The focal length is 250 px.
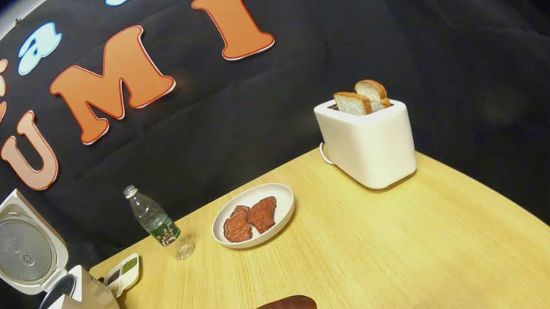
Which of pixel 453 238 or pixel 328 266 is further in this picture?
pixel 328 266

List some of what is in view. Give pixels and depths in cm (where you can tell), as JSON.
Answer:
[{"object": "small tray", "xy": [122, 274], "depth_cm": 50.9}, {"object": "water bottle", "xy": [151, 217]}]

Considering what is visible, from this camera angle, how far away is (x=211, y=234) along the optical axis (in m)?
0.545

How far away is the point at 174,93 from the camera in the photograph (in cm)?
65.3

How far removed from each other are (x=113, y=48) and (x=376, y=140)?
75.0 centimetres

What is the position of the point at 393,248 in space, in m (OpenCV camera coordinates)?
(0.168, 0.139, 0.288)

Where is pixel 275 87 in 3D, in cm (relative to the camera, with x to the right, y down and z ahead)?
(0.1, -22.8, 71.1)

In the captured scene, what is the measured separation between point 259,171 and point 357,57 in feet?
1.777

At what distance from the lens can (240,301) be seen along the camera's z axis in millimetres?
310

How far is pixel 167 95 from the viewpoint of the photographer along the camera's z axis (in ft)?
2.128

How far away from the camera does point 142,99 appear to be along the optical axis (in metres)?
0.633

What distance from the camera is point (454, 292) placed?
0.584 ft

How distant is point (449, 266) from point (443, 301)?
55mm

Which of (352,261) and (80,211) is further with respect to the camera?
(80,211)

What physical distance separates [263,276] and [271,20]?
74.8 centimetres

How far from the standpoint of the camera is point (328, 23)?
0.662 meters

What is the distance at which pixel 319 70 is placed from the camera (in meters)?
0.715

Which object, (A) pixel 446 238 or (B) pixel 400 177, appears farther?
(B) pixel 400 177
